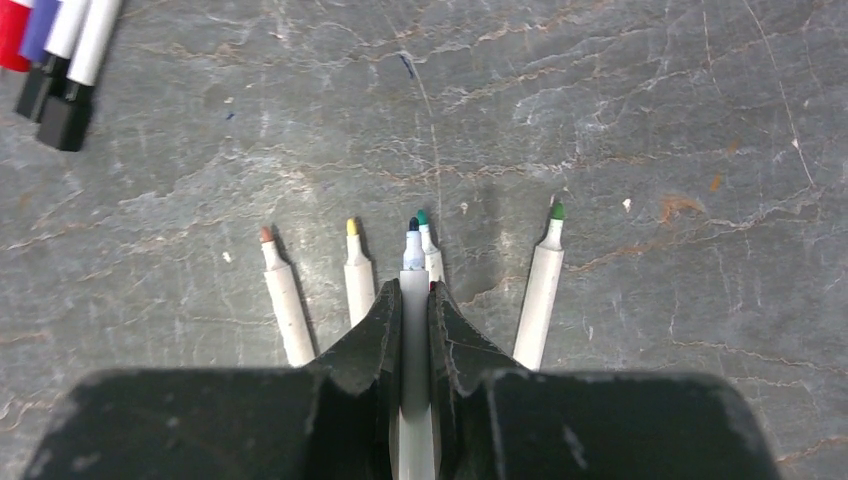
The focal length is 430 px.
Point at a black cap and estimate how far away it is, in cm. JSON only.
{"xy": [69, 110], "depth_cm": 19.7}
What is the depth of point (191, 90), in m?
0.20
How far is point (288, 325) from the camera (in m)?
0.20
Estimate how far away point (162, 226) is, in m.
0.21
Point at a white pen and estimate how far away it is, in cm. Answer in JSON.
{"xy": [278, 269], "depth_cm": 20.3}
